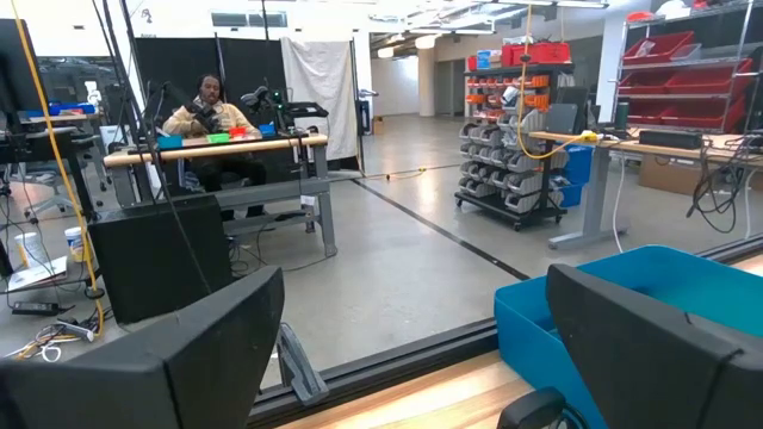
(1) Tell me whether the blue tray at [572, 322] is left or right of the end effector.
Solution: right
